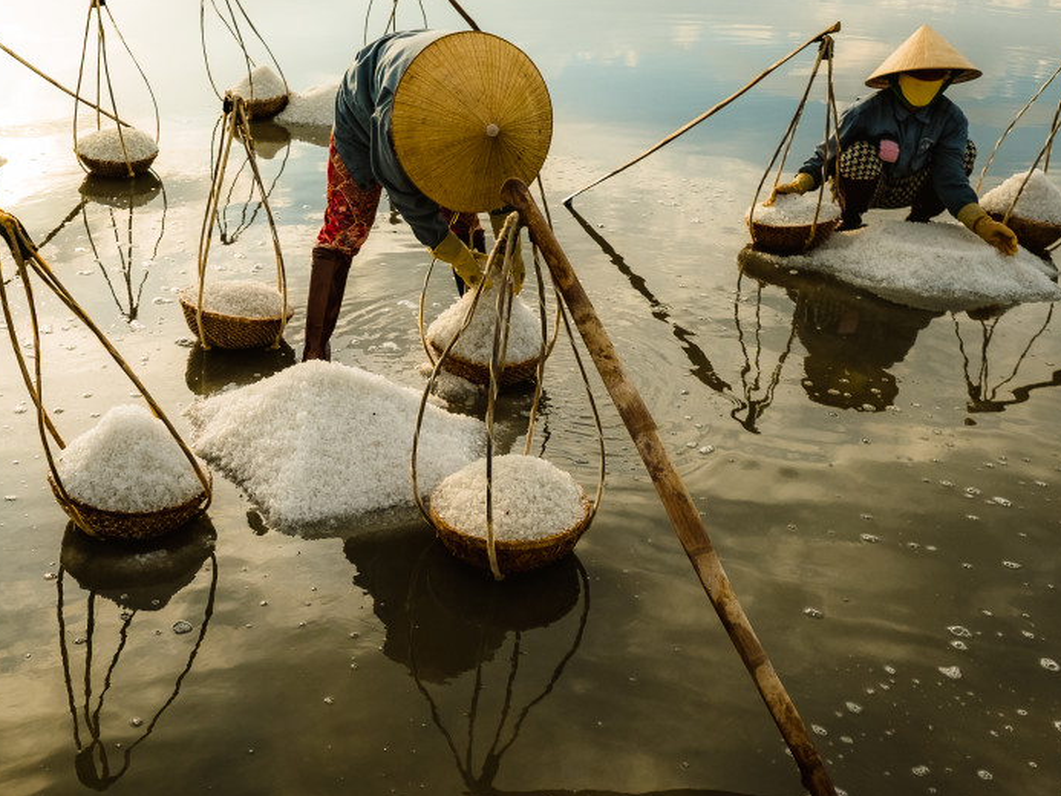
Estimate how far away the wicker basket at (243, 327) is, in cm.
326.2
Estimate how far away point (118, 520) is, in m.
2.273
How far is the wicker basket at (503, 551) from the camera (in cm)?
214.6
